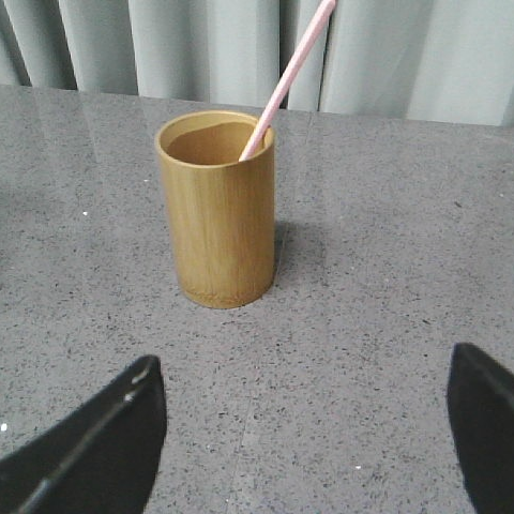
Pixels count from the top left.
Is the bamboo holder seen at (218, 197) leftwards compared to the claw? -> Yep
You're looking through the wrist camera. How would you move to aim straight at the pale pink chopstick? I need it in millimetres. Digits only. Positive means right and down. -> [+6, -86]
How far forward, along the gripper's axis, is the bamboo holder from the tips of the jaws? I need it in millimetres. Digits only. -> 232
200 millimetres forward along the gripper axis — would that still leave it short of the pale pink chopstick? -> Yep
